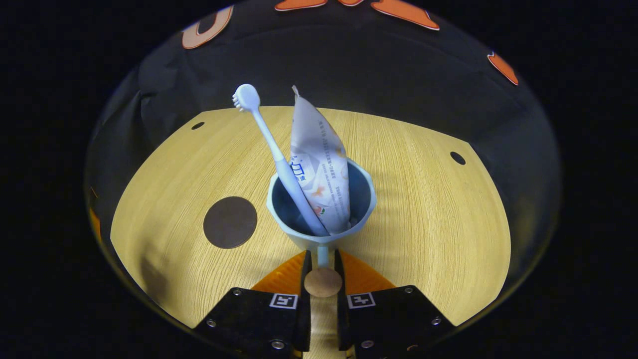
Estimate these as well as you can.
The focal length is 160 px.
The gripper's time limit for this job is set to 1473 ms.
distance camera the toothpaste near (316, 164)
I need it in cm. 10.5
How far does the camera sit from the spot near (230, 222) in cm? 20.1
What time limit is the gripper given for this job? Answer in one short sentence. The gripper's time limit is 1473 ms.
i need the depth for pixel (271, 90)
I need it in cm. 41.4
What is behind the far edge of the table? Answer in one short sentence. There is a dark backdrop with some orange shapes on it.
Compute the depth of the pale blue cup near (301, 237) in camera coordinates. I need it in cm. 10.5
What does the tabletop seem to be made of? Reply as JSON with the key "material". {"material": "wood or wood-look laminate"}
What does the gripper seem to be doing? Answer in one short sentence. It seems to be gripping or about to grip a cup by its handle.
